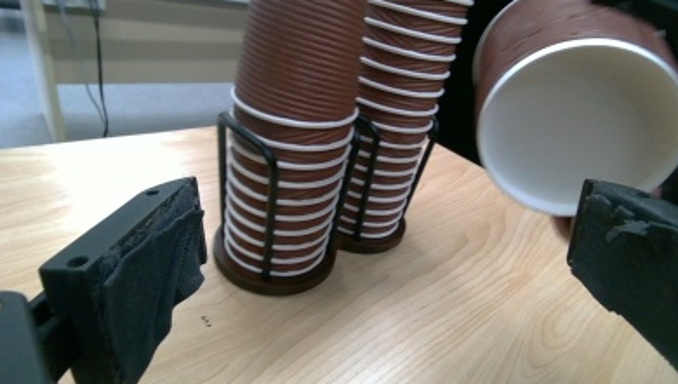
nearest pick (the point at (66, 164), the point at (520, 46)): the point at (520, 46)
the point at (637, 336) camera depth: 34 centimeters
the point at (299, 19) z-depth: 21 centimeters
